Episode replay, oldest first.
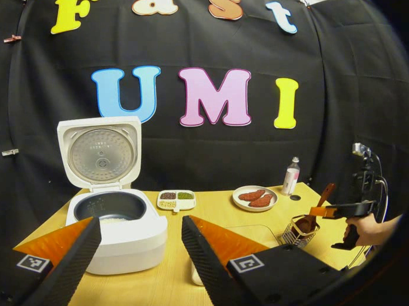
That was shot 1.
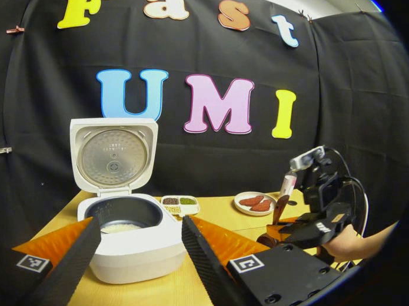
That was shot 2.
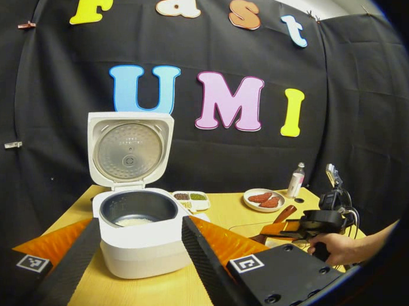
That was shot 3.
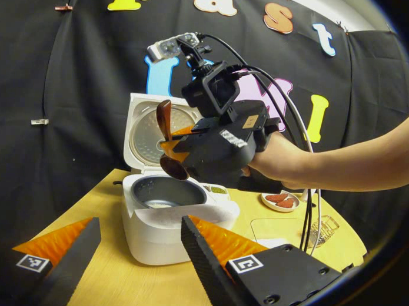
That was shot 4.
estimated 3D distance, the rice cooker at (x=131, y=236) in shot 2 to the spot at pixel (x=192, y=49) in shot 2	91.0 cm.
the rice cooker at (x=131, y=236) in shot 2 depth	31.9 cm.
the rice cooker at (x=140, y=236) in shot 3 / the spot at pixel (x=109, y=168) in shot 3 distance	26.9 cm.
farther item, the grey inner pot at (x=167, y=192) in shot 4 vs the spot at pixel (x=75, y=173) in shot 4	The spot at pixel (x=75, y=173) in shot 4.
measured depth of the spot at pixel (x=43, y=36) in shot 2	49.9 cm.
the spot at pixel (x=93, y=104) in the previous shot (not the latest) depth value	73.5 cm.
